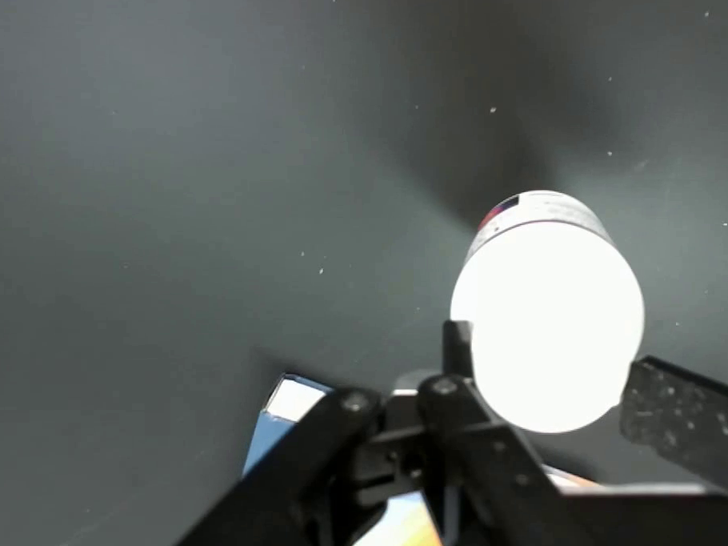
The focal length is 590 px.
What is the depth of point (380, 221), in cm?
30.4
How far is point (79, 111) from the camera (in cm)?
28.7
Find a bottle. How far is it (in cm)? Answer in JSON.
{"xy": [547, 293], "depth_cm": 15.6}
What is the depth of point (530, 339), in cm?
15.6
